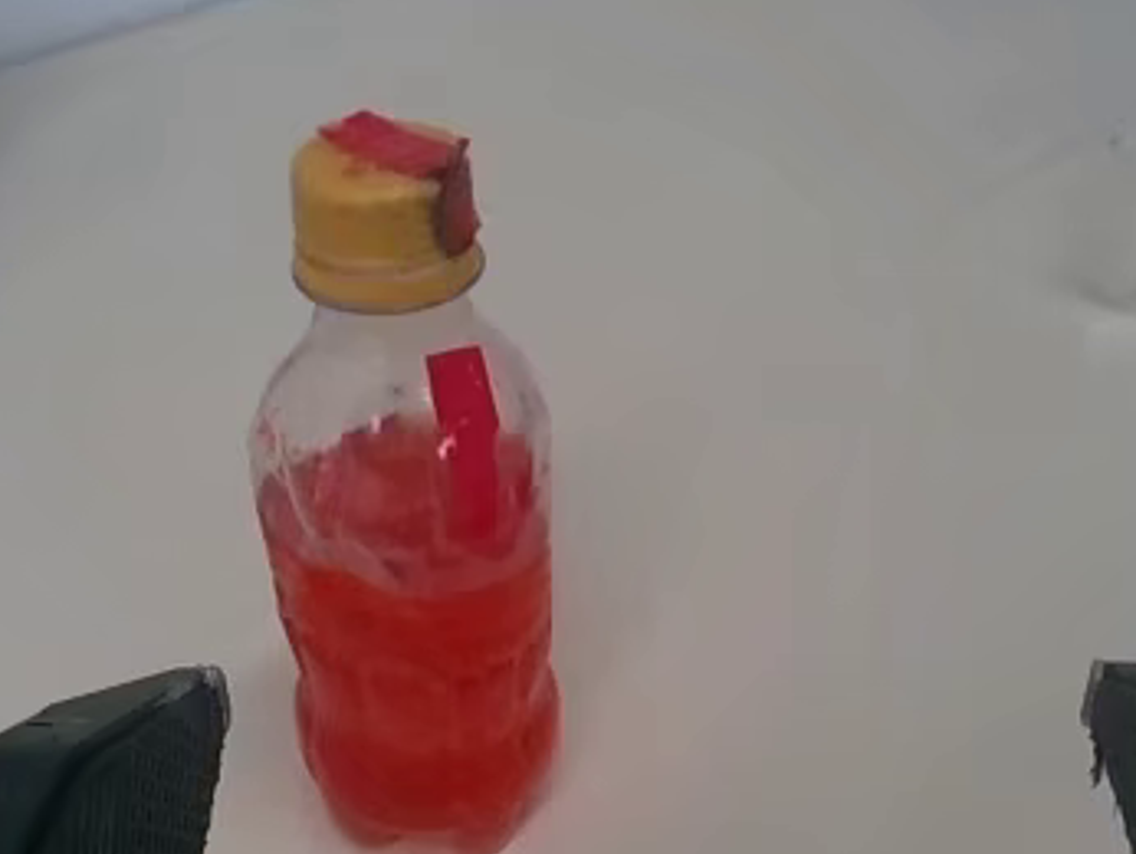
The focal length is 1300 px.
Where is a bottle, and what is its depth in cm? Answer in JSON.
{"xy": [402, 428], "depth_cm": 21.9}
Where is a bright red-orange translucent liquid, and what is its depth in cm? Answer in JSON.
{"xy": [415, 625], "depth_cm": 24.1}
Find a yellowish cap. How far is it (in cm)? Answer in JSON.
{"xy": [372, 254], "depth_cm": 19.5}
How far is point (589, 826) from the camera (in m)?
0.302
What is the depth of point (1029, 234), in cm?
49.5
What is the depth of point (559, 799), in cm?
30.6
